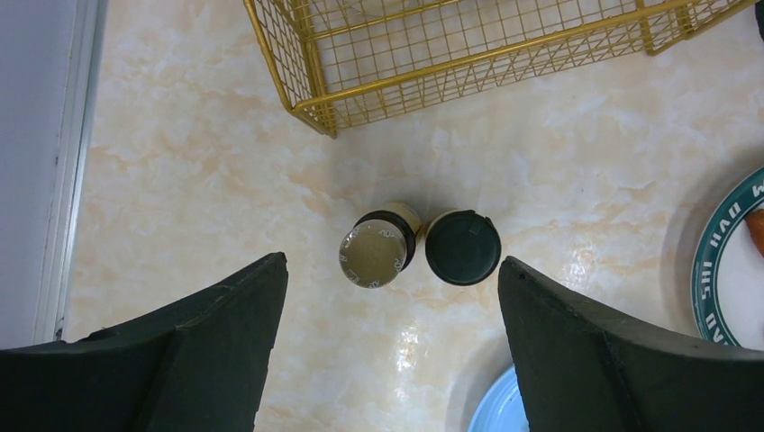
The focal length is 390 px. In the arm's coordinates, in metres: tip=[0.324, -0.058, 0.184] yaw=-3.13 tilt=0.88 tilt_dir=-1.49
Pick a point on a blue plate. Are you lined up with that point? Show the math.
Blue plate: pixel (500, 413)
Where the gripper would land if lowered vertically: (391, 261)
Gap right in the image ~ 0.075 m
Gap up in the image ~ -0.134 m
Image right, in the arm's axes = (cos(yaw), sin(yaw)) = (cos(-3.13), sin(-3.13)) = (-1.000, -0.012)
Image up, in the arm's axes = (-sin(yaw), cos(yaw)) = (0.012, -1.000)
Move = gap right * image right + gap up * image up = 0.075 * (-1.000, -0.012) + (-0.134) * (0.012, -1.000) = (-0.077, 0.133) m
Target = tip + move = (0.324, -0.058) + (-0.077, 0.133) = (0.247, 0.075) m
Length of the move = sqrt((-0.077)**2 + 0.133**2) = 0.154 m
Lined up (within 0.02 m)? 0.154 >= 0.02, so no
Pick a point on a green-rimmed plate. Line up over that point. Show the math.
Green-rimmed plate: pixel (728, 265)
Where the gripper would land if lowered vertically: (391, 261)
Gap right in the image ~ 0.241 m
Gap up in the image ~ -0.015 m
Image right, in the arm's axes = (cos(yaw), sin(yaw)) = (cos(-3.13), sin(-3.13)) = (-1.000, -0.012)
Image up, in the arm's axes = (-sin(yaw), cos(yaw)) = (0.012, -1.000)
Move = gap right * image right + gap up * image up = 0.241 * (-1.000, -0.012) + (-0.015) * (0.012, -1.000) = (-0.241, 0.012) m
Target = tip + move = (0.324, -0.058) + (-0.241, 0.012) = (0.083, -0.046) m
Length of the move = sqrt((-0.241)**2 + 0.012**2) = 0.241 m
Lined up to begin with (within 0.02 m)? 0.241 >= 0.02, so no
